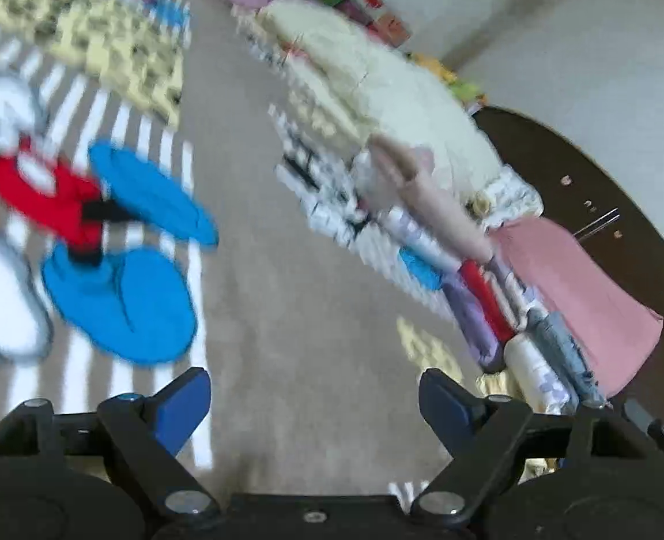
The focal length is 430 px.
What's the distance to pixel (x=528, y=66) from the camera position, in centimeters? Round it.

163 centimeters

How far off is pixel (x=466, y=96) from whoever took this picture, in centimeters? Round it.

162 centimeters

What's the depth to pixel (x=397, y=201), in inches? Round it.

26 inches

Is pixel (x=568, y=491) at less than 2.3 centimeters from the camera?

no

